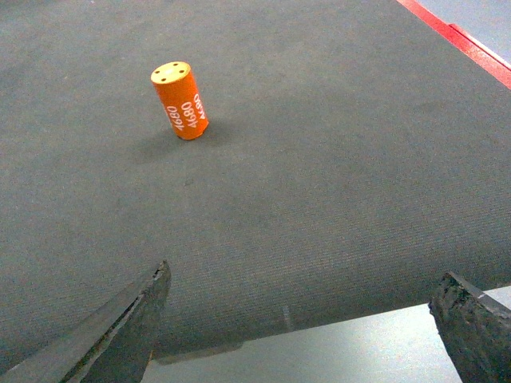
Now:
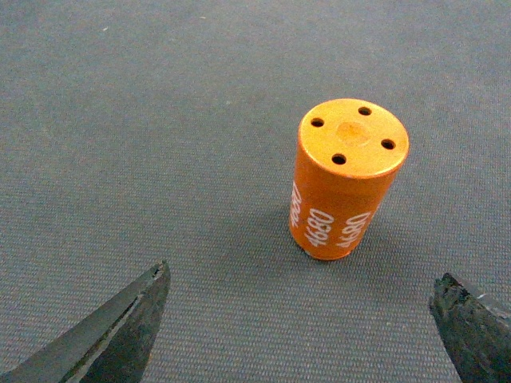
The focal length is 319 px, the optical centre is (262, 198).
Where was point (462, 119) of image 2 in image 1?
[263, 70]
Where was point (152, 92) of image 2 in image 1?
[101, 98]
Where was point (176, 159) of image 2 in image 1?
[118, 121]
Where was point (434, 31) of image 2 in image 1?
[257, 32]
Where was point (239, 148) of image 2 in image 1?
[149, 109]
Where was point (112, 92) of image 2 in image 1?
[79, 103]
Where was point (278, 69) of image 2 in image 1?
hidden
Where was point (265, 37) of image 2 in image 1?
[161, 57]
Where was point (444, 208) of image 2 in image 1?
[247, 107]
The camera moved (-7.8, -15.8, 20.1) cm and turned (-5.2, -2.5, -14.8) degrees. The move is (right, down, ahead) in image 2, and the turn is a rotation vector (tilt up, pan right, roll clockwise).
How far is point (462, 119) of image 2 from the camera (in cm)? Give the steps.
Same point in image 1: (263, 70)
Lens distortion: small
Corrected for the turn = (263, 70) rotated by (5.2, 2.5, 14.8) degrees = (315, 41)
Shift in x = 315 − 462 = -147 px
Pixels from centre = 315 − 262 = 53 px
Depth = (focal length × move right − pixels from centre × move ahead) ÷ shift = (319 × (-7.8) − 53 × 20.1) ÷ (-147) = (-2488.2 − 1065.3) ÷ (-147) = -3553.5 ÷ (-147) = 24.2 cm
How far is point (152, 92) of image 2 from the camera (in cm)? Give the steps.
Same point in image 1: (101, 98)
Lens distortion: small
Corrected for the turn = (101, 98) rotated by (5.2, 2.5, 14.8) degrees = (147, 30)
Shift in y = 30 − 92 = -62 px
Pixels from centre = 30 − 198 = -168 px
Depth = (focal length × move down − pixels from centre × move ahead) ÷ shift = (319 × (-15.8) − (-168) × 20.1) ÷ (-62) = (-5040.2 − (-3376.8)) ÷ (-62) = -1663.4 ÷ (-62) = 26.8 cm
